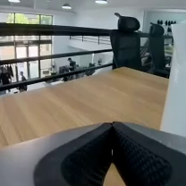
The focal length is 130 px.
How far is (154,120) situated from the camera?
0.40m

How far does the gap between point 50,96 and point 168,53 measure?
2.10 m

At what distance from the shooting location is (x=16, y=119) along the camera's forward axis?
15.14 inches

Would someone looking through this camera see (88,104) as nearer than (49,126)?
No

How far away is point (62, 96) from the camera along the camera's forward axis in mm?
521

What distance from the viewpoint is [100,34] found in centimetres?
120.4

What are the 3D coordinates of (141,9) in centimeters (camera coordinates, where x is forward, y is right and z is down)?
(475.4, 206.8, -351.8)

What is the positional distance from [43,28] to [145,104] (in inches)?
31.88

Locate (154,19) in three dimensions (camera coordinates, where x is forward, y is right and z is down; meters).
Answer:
(5.137, 2.809, -3.251)

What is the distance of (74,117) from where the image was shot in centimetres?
41.6

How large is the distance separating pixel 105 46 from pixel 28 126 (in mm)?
6480

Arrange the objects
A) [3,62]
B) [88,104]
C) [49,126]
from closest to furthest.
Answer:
1. [49,126]
2. [88,104]
3. [3,62]

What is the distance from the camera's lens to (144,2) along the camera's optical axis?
4.49 meters

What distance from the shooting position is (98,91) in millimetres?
574

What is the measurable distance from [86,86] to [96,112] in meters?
0.21

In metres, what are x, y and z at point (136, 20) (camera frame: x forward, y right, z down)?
(1.167, 0.431, -0.709)

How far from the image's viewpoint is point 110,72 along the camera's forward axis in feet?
2.70

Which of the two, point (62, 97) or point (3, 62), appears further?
point (3, 62)

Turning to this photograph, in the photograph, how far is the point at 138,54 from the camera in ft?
4.38

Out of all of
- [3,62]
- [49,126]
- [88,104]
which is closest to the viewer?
[49,126]

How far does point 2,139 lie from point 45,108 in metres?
0.16

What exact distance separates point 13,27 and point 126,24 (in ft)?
3.05
